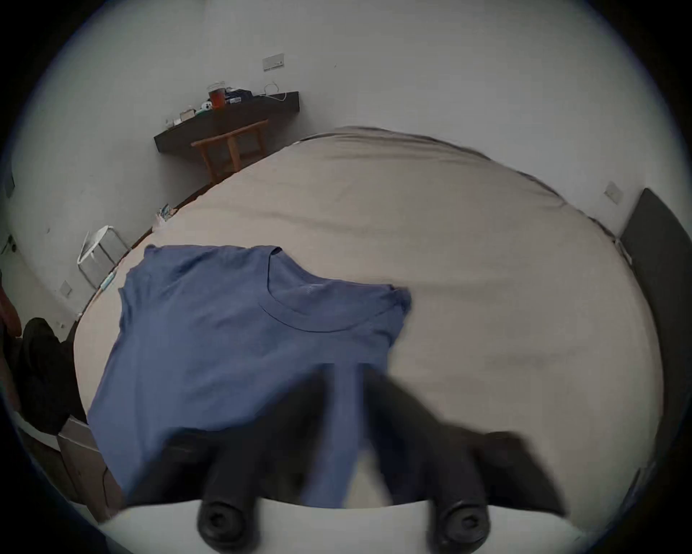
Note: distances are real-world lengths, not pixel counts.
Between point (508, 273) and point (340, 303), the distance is 28 centimetres.
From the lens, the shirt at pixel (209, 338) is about 19 centimetres away.
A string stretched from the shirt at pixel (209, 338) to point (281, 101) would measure 123 centimetres.
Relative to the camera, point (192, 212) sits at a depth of 39 centimetres.
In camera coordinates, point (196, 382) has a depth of 15 centimetres.
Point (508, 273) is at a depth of 27 centimetres.
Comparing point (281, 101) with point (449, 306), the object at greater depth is point (281, 101).
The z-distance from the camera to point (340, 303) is 23 centimetres.
